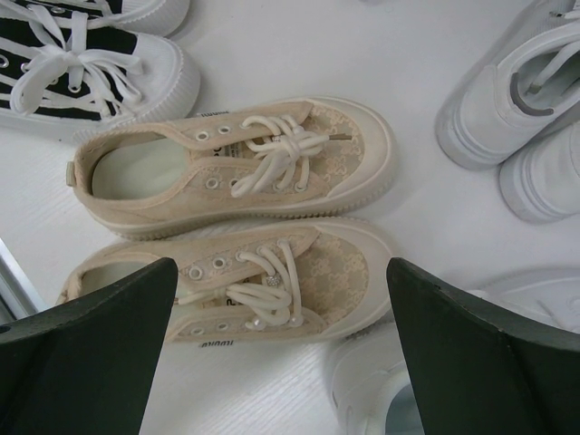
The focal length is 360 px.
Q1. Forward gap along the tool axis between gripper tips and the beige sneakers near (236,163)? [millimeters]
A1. 97 mm

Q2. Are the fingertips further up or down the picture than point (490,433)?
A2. Up

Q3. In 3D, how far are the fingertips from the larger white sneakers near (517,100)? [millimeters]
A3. 214 mm

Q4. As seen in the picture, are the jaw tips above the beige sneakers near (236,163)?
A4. No

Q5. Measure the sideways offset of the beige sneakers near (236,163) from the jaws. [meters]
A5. Left 0.031 m

